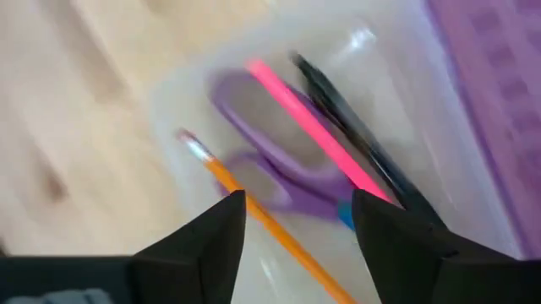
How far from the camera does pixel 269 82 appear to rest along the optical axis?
0.14 meters

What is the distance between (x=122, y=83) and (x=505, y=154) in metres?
0.22

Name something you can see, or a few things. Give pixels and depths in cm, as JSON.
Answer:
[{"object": "orange pencil", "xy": [254, 214], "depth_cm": 16.6}, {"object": "shiny black pen", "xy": [355, 139], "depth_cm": 14.3}, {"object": "smooth pink pencil", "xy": [317, 136], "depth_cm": 13.8}]

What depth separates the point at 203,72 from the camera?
16.8cm

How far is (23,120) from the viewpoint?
0.688ft

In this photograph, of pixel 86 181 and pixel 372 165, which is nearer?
pixel 372 165

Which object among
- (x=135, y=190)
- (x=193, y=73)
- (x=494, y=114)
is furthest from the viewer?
(x=135, y=190)

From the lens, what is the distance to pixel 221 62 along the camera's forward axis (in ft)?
0.54

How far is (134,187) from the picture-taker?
7.61 inches

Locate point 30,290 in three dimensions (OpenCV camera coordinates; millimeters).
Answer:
(-32, 18, 36)

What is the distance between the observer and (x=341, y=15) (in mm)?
141

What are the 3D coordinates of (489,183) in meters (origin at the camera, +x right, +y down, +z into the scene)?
(0.106, 0.015, 0.131)

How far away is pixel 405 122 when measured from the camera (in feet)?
0.46

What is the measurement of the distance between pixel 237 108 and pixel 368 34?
0.08 m

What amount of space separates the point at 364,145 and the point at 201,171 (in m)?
0.10

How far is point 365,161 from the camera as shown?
0.14 m

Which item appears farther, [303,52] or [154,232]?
[154,232]

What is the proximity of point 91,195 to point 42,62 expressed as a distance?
103mm
